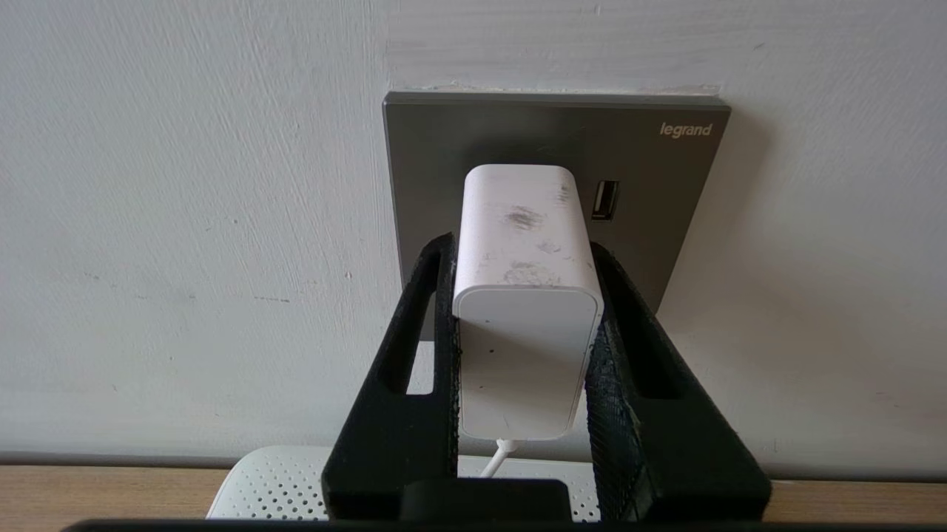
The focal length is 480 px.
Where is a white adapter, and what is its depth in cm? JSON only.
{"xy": [527, 310], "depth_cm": 9.8}
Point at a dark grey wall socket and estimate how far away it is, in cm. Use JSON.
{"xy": [666, 192], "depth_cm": 13.1}
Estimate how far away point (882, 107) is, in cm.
12.3
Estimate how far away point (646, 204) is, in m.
0.134
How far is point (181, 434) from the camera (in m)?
0.232
